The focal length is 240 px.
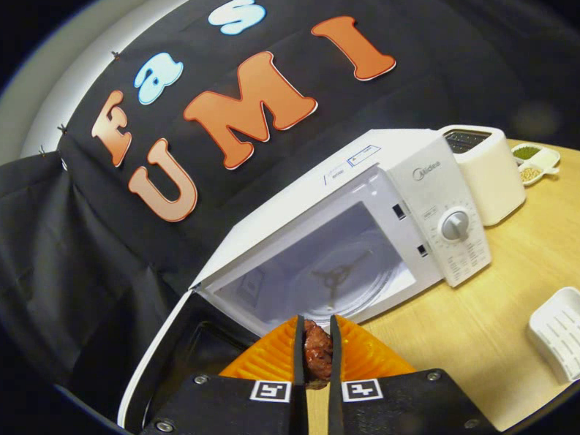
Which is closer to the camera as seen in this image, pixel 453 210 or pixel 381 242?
pixel 453 210

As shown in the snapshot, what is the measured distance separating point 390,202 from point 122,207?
1.02 metres

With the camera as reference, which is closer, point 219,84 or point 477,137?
point 477,137

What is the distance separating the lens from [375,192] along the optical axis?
24.3 cm

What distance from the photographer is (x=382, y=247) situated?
1.427 ft

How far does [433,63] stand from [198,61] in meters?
0.76

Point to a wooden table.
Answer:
[570, 239]

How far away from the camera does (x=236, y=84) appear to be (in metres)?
0.61

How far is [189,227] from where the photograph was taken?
848 millimetres

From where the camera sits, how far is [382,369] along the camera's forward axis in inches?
2.67

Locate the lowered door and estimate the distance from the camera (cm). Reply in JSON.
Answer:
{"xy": [182, 355], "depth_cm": 21.9}

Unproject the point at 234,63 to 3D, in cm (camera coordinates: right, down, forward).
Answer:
(-18.7, -54.1, 57.7)

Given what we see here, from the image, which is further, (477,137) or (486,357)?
(477,137)

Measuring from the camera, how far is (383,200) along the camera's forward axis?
246 millimetres

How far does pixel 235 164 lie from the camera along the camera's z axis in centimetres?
72.1

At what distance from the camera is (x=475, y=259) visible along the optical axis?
0.807 ft

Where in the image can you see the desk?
(498, 341)

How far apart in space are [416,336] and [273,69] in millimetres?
798

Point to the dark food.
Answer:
[317,353]

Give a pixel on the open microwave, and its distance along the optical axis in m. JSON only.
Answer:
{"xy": [351, 239], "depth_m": 0.518}

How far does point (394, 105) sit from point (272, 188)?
0.48 m

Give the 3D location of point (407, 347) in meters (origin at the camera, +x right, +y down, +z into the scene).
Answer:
(0.157, 0.210, 0.257)
